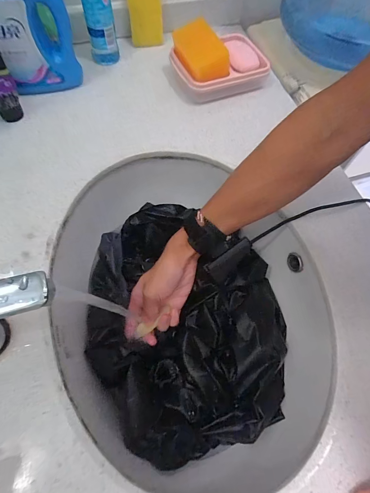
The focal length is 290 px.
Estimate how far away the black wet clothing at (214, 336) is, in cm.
42.5
